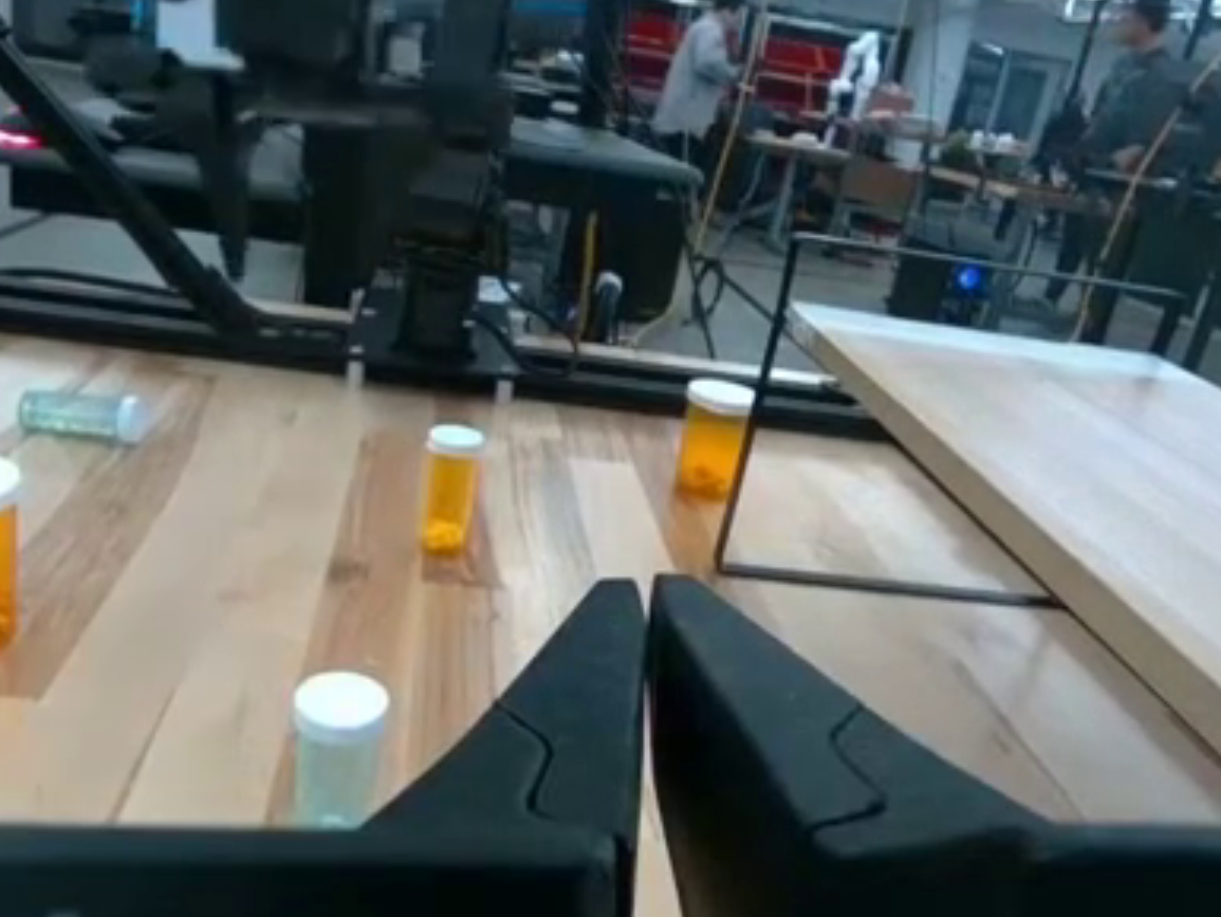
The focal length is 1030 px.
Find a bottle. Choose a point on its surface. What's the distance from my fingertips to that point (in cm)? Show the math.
Where the fingertips would meet: at (649, 619), depth ≈ 10.9 cm
Bottle: at (87, 414), depth ≈ 58.0 cm
Forward = object depth − fingertip depth = 58.0 − 10.9 = 47.1 cm
Right of the fingertips ≈ -27.4 cm
Down from the fingertips ≈ -3.6 cm
Straight-line distance = √(forward² + right² + down²) = √(47.1² + (-27.4)² + (-3.6)²) = 54.6 cm
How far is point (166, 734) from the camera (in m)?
0.36
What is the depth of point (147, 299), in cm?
77.1
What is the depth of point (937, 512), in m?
0.68
